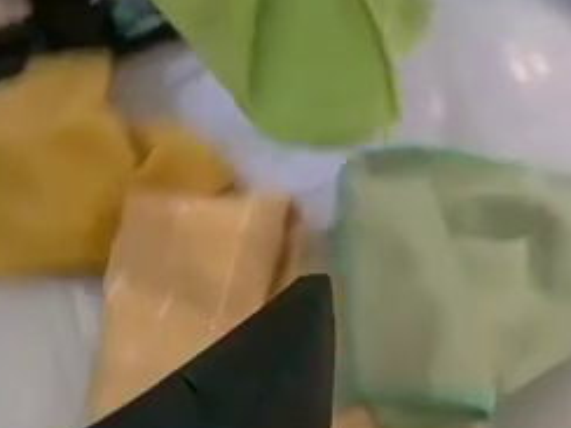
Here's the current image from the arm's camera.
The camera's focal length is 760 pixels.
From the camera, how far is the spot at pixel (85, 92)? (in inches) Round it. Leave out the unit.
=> 22
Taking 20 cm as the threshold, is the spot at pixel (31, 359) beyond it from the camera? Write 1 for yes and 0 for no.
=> 1
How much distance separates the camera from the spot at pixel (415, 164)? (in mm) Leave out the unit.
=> 439
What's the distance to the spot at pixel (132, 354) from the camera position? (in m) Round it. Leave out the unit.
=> 0.44
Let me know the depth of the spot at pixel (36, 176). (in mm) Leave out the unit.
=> 514
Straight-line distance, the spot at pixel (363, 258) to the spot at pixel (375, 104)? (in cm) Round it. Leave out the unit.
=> 14
